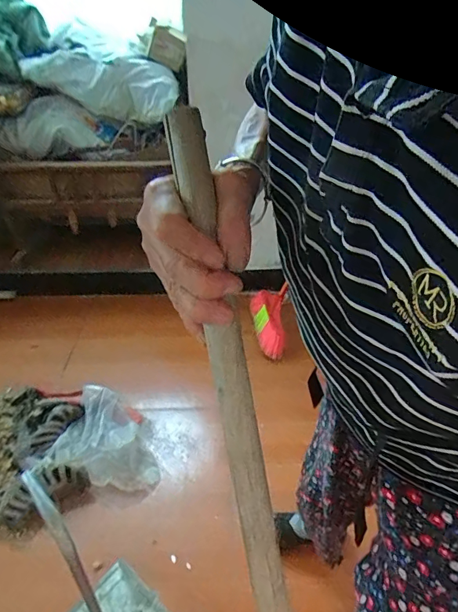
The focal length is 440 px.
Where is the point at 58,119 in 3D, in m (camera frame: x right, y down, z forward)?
(-0.639, -0.700, 1.636)

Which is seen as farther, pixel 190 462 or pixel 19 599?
pixel 190 462

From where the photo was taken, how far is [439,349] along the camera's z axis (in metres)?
0.212

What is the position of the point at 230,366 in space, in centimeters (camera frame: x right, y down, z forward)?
(0.1, 3.9, 28.5)

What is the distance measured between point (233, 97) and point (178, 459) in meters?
1.269

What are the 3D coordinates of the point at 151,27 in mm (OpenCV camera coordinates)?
(-320, -1151, 1798)

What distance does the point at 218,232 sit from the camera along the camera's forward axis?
0.275 metres

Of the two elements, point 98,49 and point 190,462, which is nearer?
point 190,462

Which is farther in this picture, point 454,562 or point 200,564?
point 200,564

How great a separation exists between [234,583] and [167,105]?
1.600 metres

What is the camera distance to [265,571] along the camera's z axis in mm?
304

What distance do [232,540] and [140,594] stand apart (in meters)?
0.242

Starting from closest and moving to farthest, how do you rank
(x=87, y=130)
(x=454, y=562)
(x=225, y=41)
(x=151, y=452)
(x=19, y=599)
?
(x=454, y=562) → (x=19, y=599) → (x=151, y=452) → (x=225, y=41) → (x=87, y=130)

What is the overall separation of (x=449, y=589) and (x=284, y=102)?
0.461m

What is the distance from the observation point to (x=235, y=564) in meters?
1.038

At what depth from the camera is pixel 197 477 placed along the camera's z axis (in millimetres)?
1249

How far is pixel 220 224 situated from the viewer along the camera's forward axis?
0.906 feet

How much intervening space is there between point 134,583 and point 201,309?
98.9 centimetres

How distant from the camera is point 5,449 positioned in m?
1.281

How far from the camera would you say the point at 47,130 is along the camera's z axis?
5.422 ft

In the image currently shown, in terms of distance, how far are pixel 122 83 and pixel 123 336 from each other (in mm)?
956

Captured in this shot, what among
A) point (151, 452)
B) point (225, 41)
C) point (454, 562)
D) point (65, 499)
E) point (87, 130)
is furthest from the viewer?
point (87, 130)

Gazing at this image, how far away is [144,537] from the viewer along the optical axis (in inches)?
42.99
